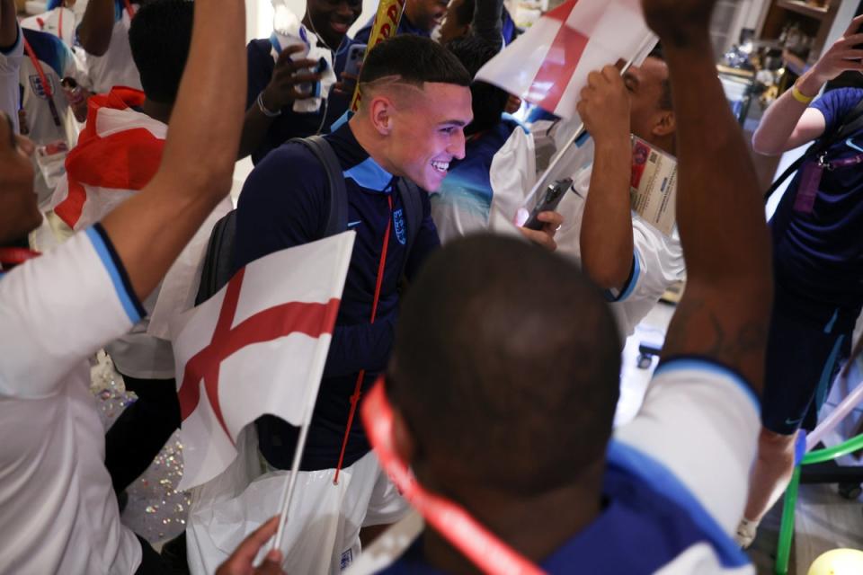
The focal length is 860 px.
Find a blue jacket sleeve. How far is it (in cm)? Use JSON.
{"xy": [280, 204], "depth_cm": 120.9}
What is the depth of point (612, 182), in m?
1.188
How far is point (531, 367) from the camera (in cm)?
71.0
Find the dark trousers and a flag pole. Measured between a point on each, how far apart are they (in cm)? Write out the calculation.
Dark trousers: pixel (141, 429), depth ≈ 162.4 cm
Flag pole: pixel (307, 414), depth ≈ 95.7 cm
Difference in the image plane ≈ 42.9 cm
Depth difference = 162.4 − 95.7 = 66.7 cm
Total distance = √(difference in the image plane² + depth difference²) = √(42.9² + 66.7²) = 79.3 cm
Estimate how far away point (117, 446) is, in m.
1.622
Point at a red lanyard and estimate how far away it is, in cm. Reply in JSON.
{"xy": [373, 314], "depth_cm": 135.1}
